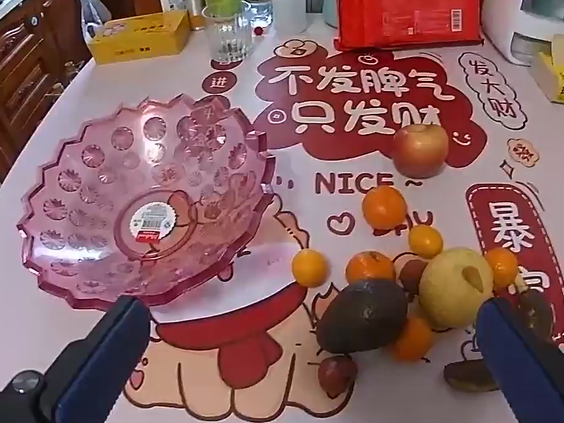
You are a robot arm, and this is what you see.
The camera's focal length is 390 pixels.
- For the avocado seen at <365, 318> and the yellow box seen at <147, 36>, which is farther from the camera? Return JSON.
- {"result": "yellow box"}
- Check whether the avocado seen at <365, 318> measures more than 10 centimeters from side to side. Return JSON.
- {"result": false}
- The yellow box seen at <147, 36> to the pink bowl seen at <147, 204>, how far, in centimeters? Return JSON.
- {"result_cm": 37.3}
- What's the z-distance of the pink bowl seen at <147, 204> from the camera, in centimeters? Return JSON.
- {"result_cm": 41.8}
